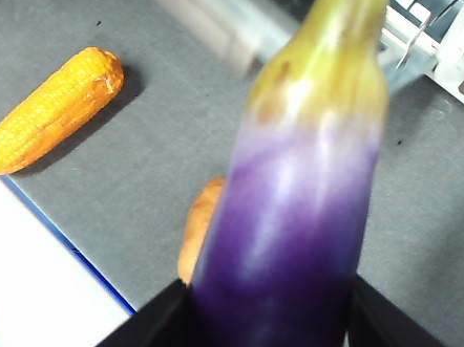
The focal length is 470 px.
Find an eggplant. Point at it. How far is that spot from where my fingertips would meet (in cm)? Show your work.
Where the fingertips would meet: at (267, 292), depth ~ 12.3 cm
Eggplant: at (292, 213), depth ~ 9.5 cm
Forward = object depth - fingertip depth = 9.5 - 12.3 = -2.8 cm
Right of the fingertips ~ 0.5 cm
Down from the fingertips ~ -2.3 cm
Total distance = sqrt(forward**2 + right**2 + down**2) = sqrt((-2.8)**2 + 0.5**2 + (-2.3)**2) = 3.7 cm
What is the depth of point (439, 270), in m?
0.382
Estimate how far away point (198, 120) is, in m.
0.422
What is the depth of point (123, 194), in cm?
39.8
